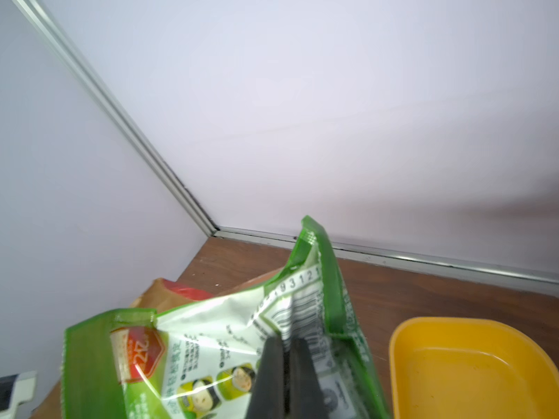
Of the point at (322, 237) and the point at (223, 148), which is a longer way from the camera?
point at (223, 148)
What's farther from the viewpoint: the point at (395, 373) or the point at (97, 297)?
point at (97, 297)
How far is the point at (9, 197) from me, looking through this camera? Use centimetres. Just the number.
43.3
Guess how far the point at (407, 280) is from the lens. Use centimetres. Just the number.
44.3
Checking: how far is the point at (127, 243) from my camera right now? Use centimetres. Just the number.
60.1
Estimate the true distance between the point at (127, 243) and the point at (322, 237). Use centimetres. Just the number.
65.6
